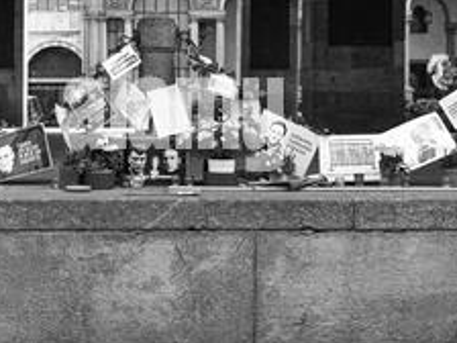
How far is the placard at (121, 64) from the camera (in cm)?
684.4
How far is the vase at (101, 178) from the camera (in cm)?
621.9
